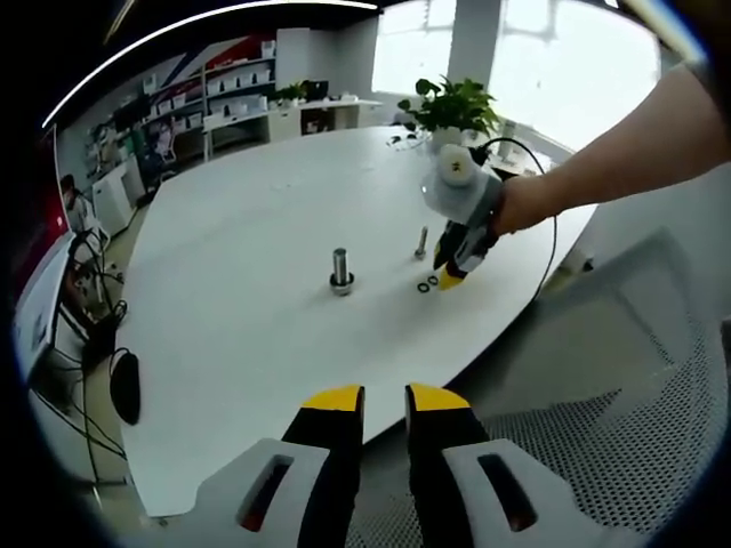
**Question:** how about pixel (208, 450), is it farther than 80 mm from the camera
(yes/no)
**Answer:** yes

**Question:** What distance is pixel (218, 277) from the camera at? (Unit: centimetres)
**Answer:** about 34.9 cm

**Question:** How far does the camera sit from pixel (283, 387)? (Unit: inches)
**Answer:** about 9.6 in

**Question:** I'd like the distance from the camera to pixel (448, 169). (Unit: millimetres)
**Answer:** about 205 mm

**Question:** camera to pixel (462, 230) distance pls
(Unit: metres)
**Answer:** about 0.315 m

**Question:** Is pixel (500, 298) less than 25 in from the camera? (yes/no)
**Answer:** yes

